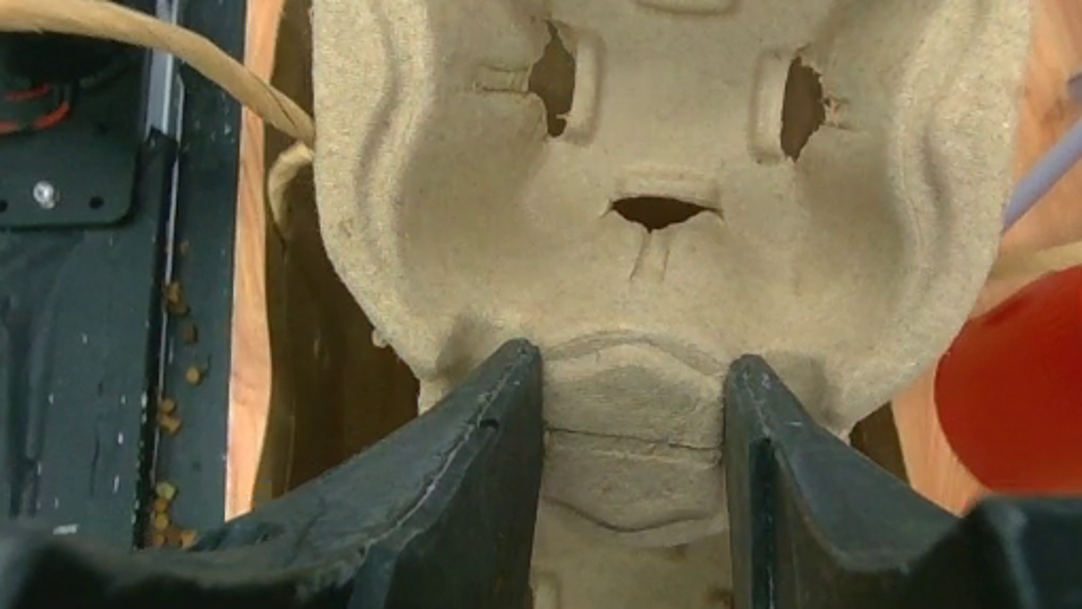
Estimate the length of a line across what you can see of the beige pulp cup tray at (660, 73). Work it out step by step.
Physical size ≈ 10.0 cm
Edge pixels: (332, 263), (987, 263)
Apparent size = 987 − 332 = 655 px
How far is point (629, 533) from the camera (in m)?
0.150
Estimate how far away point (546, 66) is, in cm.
17.3
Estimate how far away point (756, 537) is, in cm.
9.9
